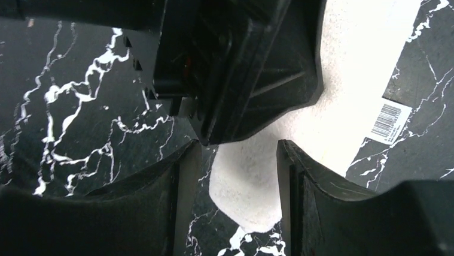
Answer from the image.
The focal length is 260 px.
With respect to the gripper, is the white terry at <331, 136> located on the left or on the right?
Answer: Right.
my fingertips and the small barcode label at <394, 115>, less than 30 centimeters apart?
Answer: Yes.
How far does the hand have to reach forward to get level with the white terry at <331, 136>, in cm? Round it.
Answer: 2 centimeters.
